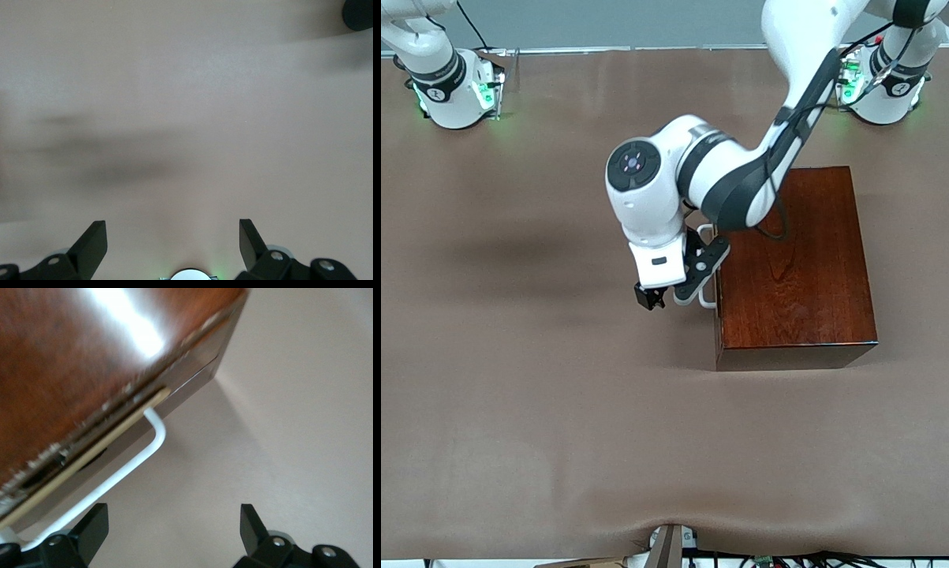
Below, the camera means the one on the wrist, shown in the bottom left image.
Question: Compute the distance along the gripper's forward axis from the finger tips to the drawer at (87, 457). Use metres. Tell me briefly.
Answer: The axial distance from the jaws to the drawer at (87, 457) is 0.019m.

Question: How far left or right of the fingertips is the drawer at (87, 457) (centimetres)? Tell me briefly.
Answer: Laterally, the drawer at (87, 457) lies away from the gripper tips by 7.0cm to the left.

